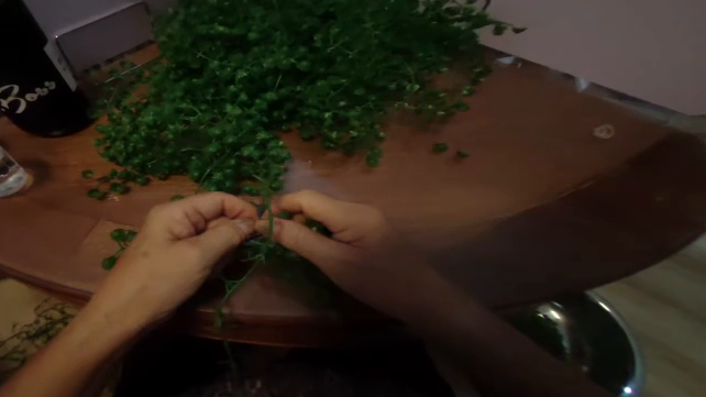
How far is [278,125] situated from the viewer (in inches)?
14.05

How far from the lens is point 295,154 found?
1.198ft

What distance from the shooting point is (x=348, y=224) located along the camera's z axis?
21.3 centimetres

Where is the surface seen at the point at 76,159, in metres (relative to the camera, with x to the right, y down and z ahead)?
(-0.285, -0.050, 0.294)

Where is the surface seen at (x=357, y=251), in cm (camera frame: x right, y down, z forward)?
(0.1, 3.8, 20.6)

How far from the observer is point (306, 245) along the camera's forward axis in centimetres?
21.3

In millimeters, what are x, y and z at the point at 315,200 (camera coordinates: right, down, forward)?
(-22, 2, 215)

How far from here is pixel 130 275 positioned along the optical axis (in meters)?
0.157

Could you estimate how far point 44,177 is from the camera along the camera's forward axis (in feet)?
0.878

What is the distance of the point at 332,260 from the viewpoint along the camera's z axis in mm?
209

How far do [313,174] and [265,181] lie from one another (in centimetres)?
7.1

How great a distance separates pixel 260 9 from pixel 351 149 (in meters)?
0.209

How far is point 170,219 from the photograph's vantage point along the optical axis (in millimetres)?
178

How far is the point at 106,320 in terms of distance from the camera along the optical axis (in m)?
0.151
